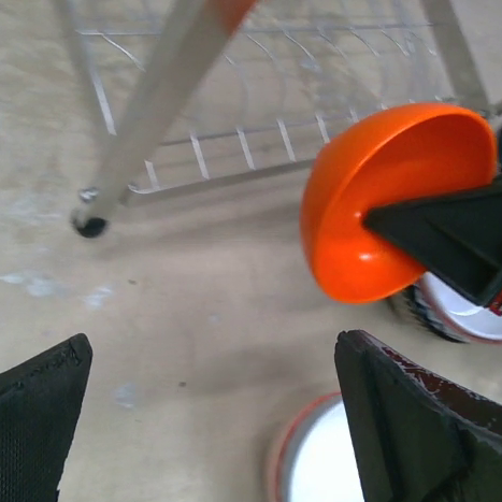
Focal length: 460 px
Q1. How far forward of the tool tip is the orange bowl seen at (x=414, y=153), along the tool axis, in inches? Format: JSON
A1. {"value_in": 4.9}

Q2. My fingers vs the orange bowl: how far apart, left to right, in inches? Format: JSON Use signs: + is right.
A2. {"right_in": 3.8}

